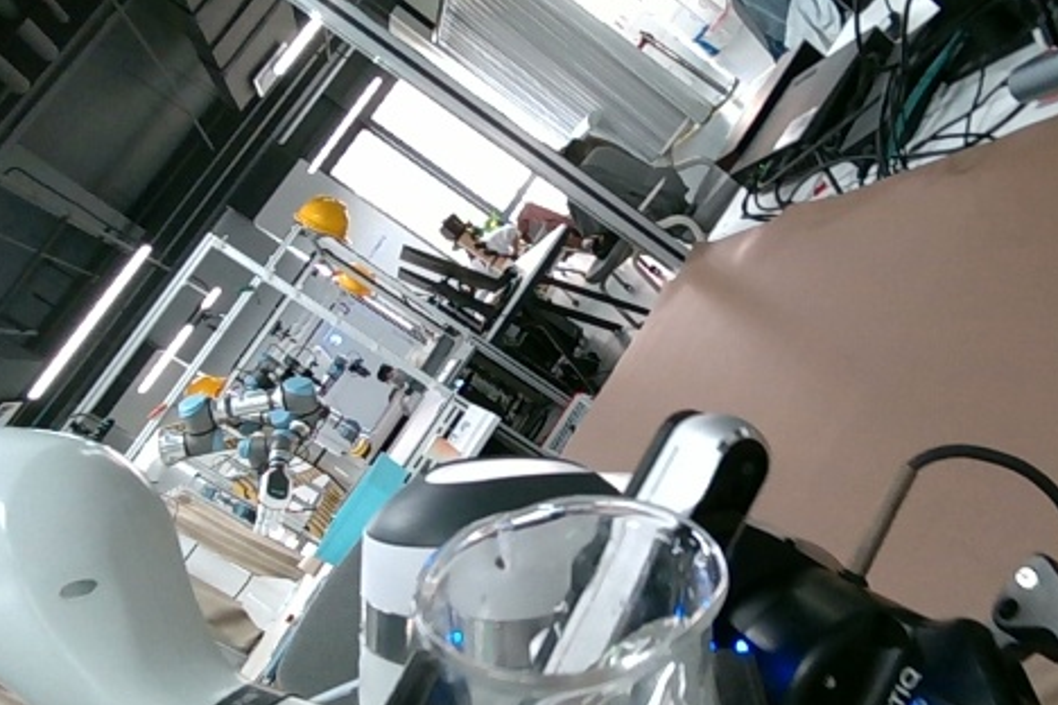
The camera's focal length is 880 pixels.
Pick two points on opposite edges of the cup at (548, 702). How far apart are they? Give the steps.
Actual size ≈ 4.1 cm
Endpoints: (456, 704), (716, 701)
Apparent size = sqrt((716 - 456)^2 + (704 - 701)^2) = 260 px
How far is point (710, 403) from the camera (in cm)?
91.9
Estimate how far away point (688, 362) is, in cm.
106.0
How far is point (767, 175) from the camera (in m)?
1.17
